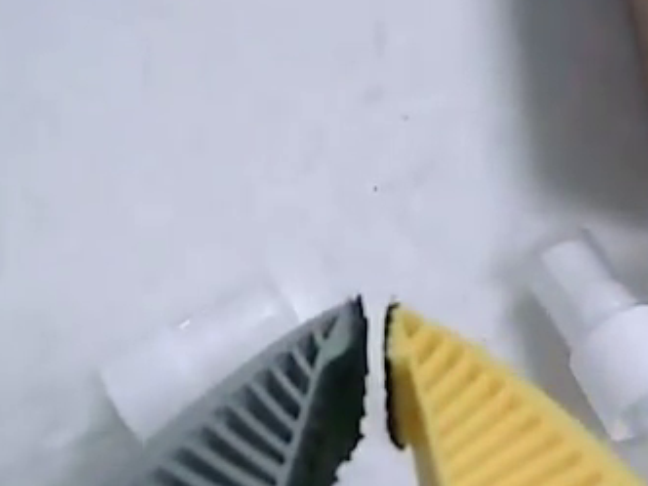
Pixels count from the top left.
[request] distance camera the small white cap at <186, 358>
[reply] Roughly 19.9 cm from the viewpoint.
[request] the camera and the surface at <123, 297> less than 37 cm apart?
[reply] Yes.
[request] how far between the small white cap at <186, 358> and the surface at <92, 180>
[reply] roughly 6.5 cm
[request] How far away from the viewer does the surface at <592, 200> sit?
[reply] It's roughly 19.9 cm from the lens.
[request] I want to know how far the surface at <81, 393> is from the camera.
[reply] Somewhere near 21.1 cm.
